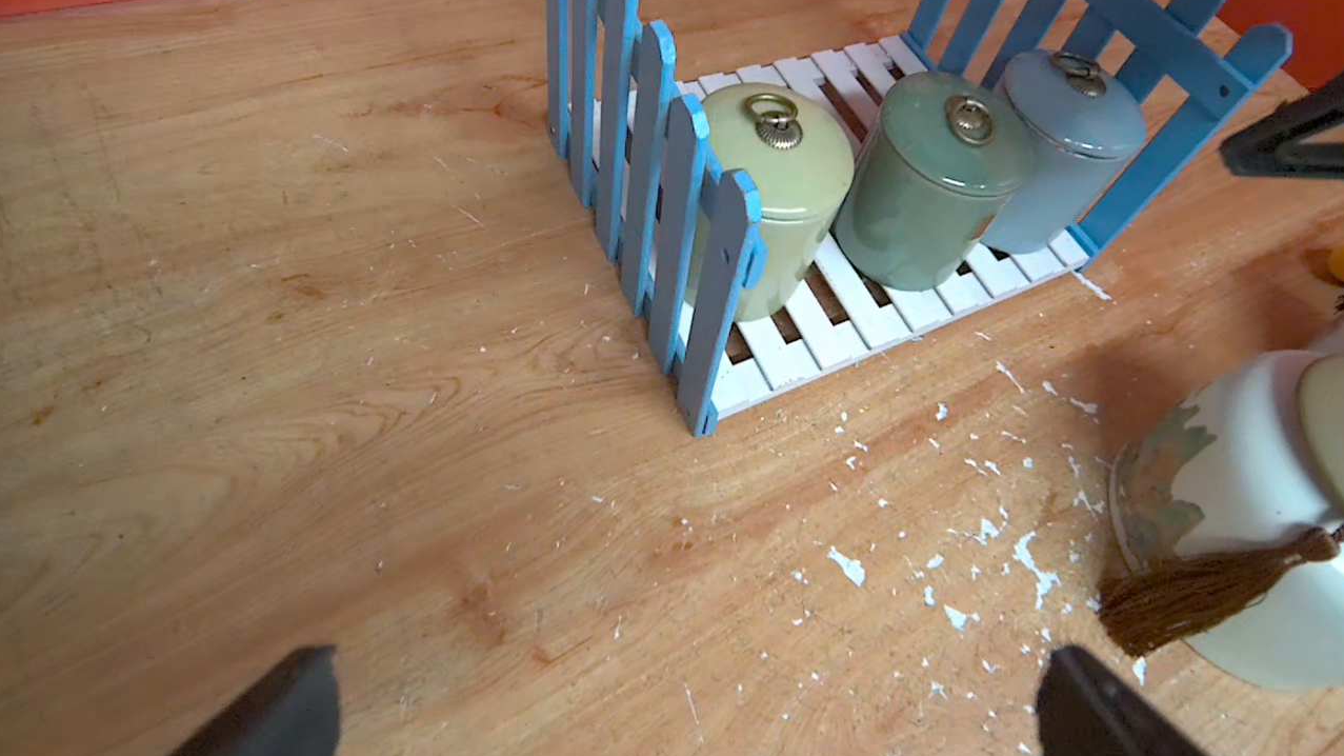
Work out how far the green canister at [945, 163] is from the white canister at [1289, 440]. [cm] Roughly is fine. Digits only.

18

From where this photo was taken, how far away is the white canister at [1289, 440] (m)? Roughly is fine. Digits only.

0.29

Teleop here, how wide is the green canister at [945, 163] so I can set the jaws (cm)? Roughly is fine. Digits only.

7

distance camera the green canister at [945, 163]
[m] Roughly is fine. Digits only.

0.34

